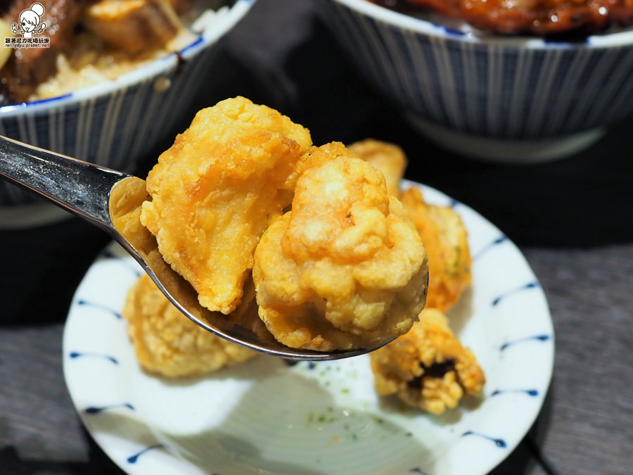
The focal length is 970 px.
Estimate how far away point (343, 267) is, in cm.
16.0
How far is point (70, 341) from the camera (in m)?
0.212
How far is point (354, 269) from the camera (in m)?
0.160
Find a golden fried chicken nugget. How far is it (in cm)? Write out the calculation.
Pixel: (223, 194)
Edge pixels: (189, 281), (257, 105)
Size in pixels = √((257 - 189)² + (281 - 105)²) = 189 px
True size ≈ 3.3 cm
Distance from the camera = focal length · true size / size in pixels = 970 · 3.3 / 189 = 16.9 cm
